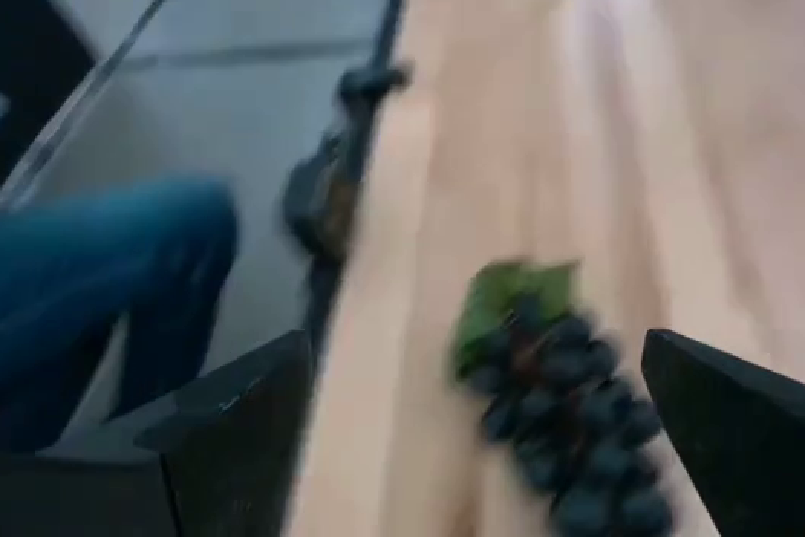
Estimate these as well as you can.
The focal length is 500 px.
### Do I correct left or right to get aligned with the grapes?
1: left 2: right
2

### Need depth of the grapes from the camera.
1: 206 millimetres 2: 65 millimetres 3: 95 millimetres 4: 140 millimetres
1

